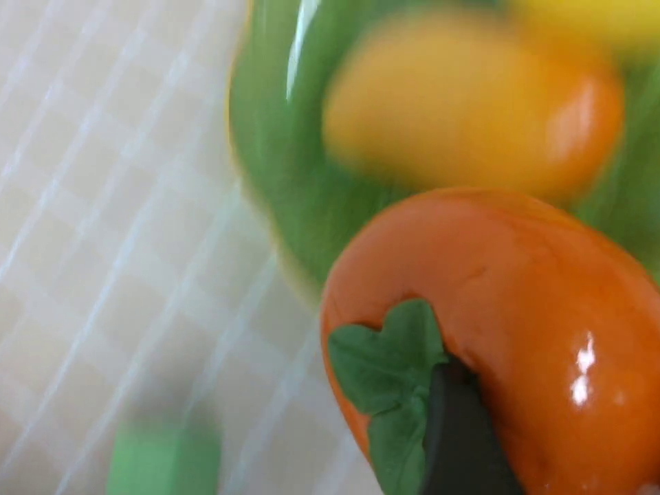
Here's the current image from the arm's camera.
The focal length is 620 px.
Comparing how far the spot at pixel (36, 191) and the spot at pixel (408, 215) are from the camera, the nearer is the spot at pixel (408, 215).
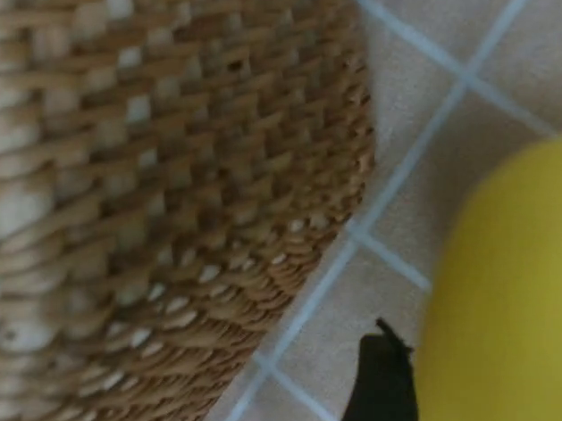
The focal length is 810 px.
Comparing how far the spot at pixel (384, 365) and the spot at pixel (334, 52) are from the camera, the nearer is the spot at pixel (384, 365).
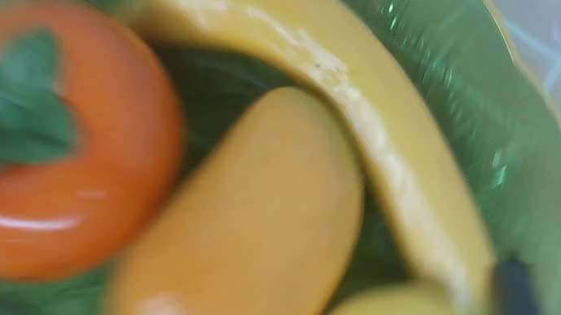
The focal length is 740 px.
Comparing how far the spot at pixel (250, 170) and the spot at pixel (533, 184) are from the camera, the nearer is the spot at pixel (250, 170).
